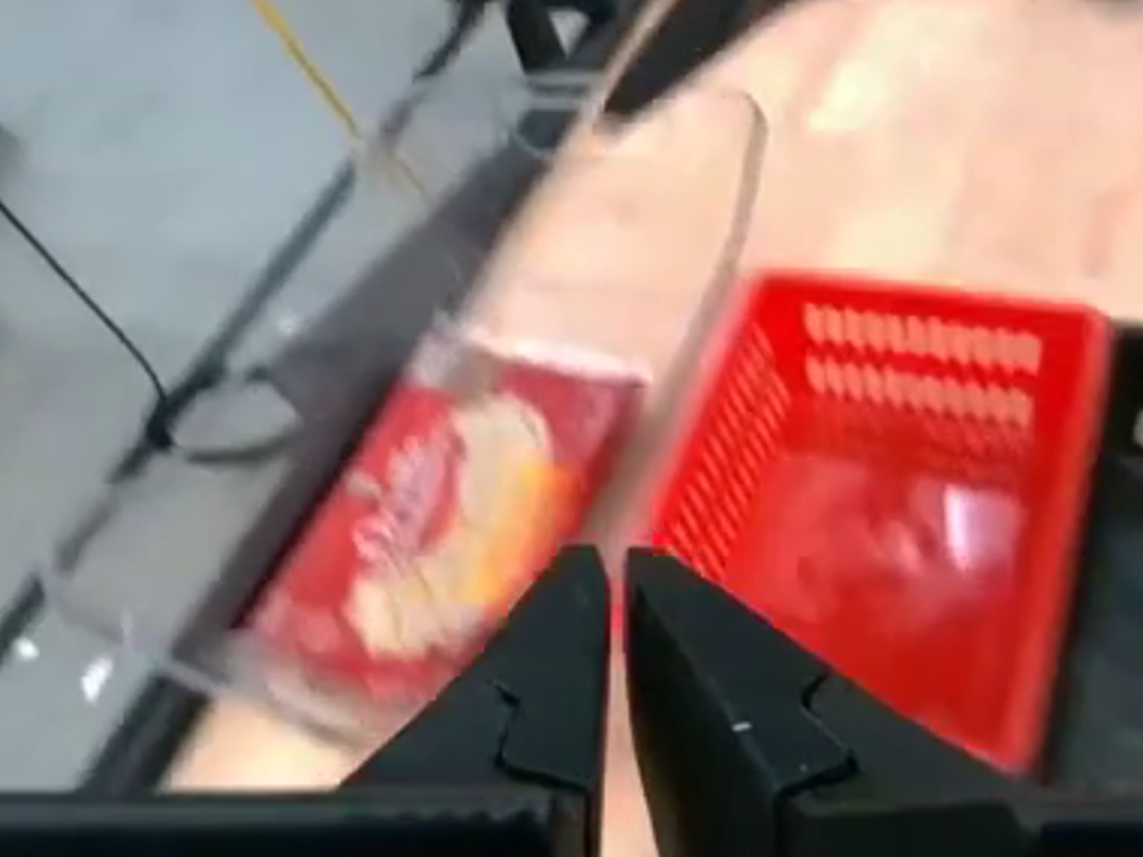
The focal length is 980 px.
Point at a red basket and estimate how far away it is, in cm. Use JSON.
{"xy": [879, 476], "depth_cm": 34.8}
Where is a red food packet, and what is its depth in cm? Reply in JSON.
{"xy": [452, 509], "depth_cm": 37.2}
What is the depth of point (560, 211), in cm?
49.3
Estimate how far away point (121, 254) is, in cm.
214.2
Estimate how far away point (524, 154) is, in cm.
52.1
